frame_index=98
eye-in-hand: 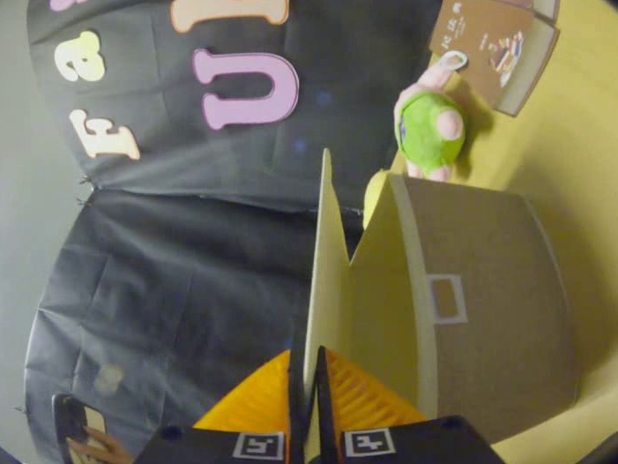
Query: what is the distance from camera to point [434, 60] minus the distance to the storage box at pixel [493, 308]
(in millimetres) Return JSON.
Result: {"value_mm": 315}
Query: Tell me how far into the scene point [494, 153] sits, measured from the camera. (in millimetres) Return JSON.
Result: {"value_mm": 318}
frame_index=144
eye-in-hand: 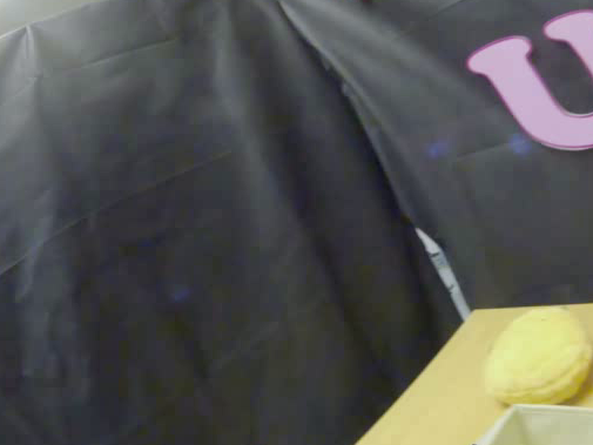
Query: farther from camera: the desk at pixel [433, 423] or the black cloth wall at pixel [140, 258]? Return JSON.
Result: {"value": "black cloth wall"}
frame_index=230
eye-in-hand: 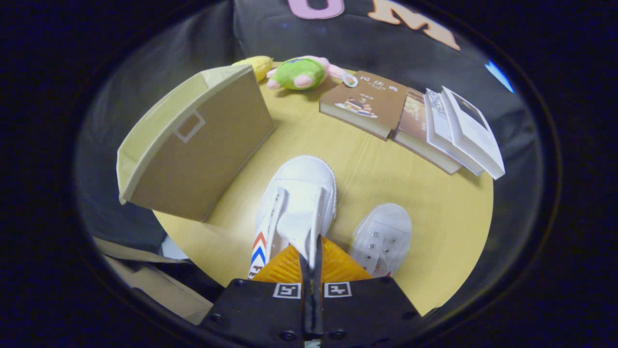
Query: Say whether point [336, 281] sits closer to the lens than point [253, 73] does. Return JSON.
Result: {"value": true}
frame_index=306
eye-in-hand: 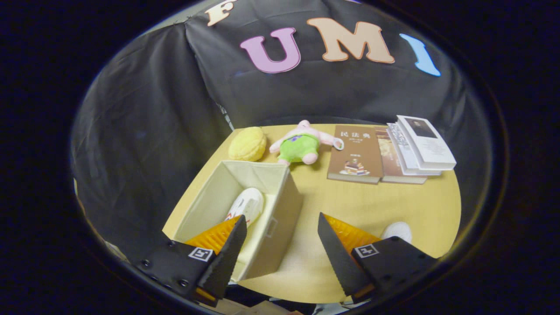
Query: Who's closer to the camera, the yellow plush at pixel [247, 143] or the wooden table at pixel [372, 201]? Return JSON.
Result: {"value": "wooden table"}
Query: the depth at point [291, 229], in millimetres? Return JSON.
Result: {"value_mm": 323}
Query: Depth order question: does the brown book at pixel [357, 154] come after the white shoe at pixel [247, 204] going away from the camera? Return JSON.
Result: {"value": true}
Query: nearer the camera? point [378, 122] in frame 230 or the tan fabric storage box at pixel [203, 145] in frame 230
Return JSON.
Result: {"value": "tan fabric storage box at pixel [203, 145] in frame 230"}
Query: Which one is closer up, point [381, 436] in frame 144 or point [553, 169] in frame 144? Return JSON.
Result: {"value": "point [381, 436] in frame 144"}
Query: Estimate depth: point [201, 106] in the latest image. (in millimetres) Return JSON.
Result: {"value_mm": 762}
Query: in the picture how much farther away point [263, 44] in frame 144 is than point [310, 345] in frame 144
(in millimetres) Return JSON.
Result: {"value_mm": 246}
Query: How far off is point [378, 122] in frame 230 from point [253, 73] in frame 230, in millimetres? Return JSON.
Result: {"value_mm": 246}
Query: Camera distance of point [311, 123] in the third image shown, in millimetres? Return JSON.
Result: {"value_mm": 325}
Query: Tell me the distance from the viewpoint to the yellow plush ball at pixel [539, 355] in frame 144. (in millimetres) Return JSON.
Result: {"value_mm": 415}
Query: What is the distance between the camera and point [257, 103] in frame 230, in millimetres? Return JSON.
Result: {"value_mm": 232}
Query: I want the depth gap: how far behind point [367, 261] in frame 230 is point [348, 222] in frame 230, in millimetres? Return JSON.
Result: {"value_mm": 75}
